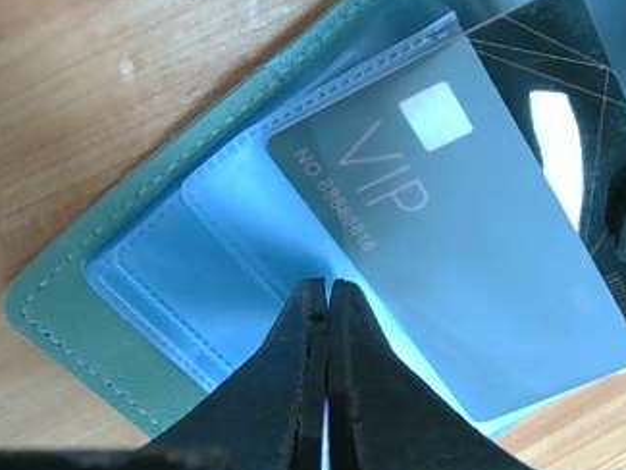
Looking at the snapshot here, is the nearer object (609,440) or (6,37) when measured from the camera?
(6,37)

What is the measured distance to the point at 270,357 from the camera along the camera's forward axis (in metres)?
0.11

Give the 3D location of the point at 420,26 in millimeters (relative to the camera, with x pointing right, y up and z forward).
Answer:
(19, 36, 142)

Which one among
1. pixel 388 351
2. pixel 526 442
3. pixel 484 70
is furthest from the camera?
pixel 526 442

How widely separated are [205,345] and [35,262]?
0.03 m

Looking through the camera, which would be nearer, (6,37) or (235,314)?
(6,37)

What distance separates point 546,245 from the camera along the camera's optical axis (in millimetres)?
148

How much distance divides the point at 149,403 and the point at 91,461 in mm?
121

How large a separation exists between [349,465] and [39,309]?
81 mm

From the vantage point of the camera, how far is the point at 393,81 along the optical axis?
13.2 cm

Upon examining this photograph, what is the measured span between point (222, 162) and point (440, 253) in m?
0.04

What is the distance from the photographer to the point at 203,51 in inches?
5.17

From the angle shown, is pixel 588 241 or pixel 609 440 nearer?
pixel 588 241

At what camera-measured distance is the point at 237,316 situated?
0.494 feet

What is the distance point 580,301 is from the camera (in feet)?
0.51

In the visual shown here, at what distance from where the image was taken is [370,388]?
0.313ft

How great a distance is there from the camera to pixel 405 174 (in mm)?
140

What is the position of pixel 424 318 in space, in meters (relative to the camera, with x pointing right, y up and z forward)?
(0.021, -0.016, 0.156)

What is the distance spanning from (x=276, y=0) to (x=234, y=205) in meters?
0.04

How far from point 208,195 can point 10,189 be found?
1.22 inches

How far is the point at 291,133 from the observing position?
0.14m

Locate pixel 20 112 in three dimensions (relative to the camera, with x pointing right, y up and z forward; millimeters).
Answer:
(-44, 18, 125)

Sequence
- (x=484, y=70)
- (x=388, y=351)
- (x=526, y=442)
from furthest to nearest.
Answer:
(x=526, y=442) > (x=484, y=70) > (x=388, y=351)
